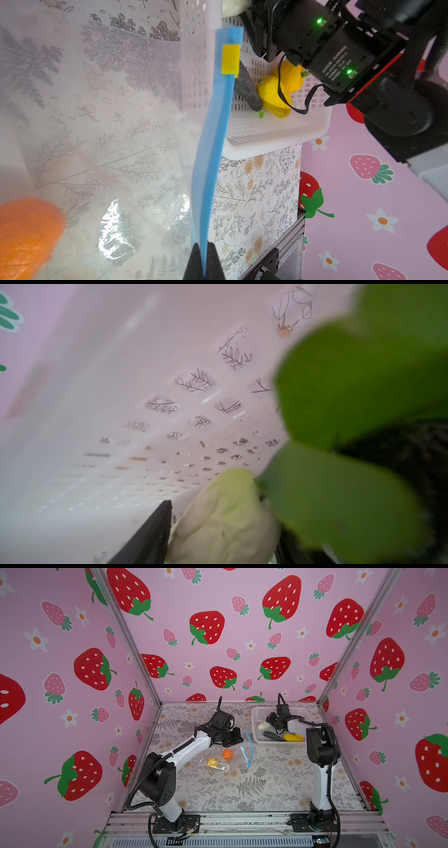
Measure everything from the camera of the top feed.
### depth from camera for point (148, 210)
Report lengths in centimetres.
About 23.4 centimetres

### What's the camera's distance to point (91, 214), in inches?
About 7.3 inches

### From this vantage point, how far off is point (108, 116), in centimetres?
About 19.0 centimetres

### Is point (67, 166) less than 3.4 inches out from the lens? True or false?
False

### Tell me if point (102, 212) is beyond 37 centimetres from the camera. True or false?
False

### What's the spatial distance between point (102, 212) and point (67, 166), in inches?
About 2.4 inches

